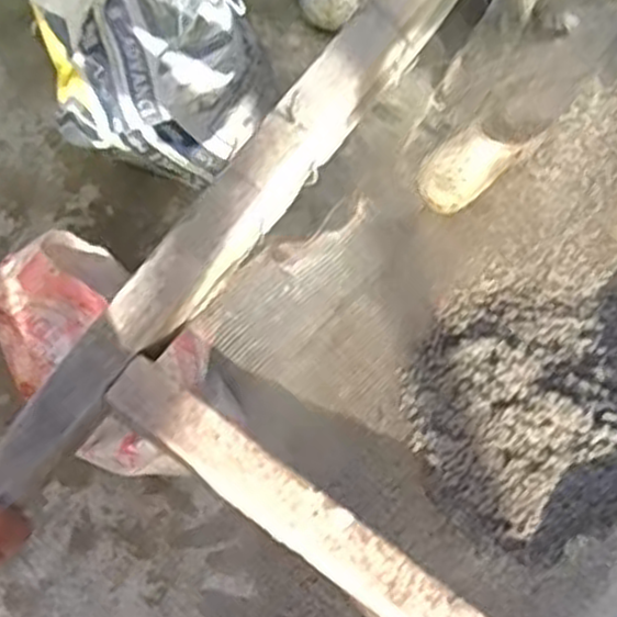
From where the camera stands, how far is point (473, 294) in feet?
2.666

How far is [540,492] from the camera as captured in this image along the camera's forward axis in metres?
0.711

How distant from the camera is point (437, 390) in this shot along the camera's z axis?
74.8 cm

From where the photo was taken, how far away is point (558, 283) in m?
0.839

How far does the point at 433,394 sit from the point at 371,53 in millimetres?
302

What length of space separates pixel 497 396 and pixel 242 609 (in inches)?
27.03

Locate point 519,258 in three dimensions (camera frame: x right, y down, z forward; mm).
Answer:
(207, -43, 842)

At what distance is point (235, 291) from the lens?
0.717 m

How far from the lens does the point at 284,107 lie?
74.0cm

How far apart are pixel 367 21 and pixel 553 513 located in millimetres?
457

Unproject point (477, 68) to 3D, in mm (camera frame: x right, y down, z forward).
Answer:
(162, -222, 862)

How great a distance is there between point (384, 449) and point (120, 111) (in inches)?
35.99

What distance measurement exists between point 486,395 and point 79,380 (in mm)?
357

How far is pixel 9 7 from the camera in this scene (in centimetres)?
180.2

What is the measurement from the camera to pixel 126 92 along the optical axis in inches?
55.86

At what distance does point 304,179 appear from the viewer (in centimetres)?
75.8

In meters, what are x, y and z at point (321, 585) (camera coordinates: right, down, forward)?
(0.021, 0.437, 1.246)
